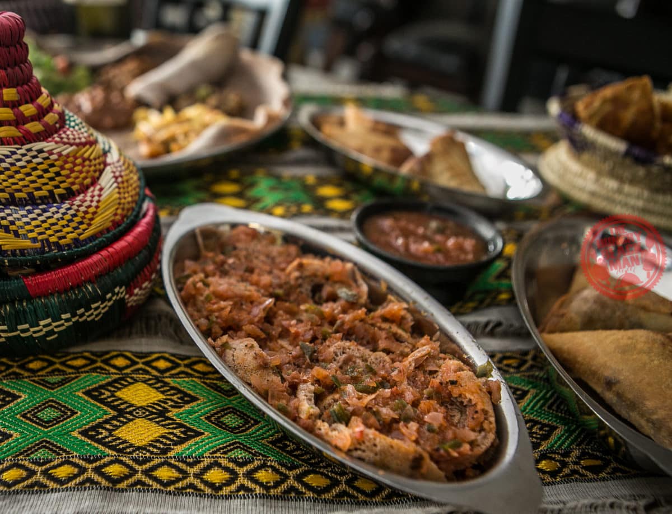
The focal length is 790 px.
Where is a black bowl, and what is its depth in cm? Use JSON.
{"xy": [431, 269], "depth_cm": 51.9}
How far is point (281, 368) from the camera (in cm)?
44.9
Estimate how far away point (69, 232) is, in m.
0.45
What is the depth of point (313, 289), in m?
0.51
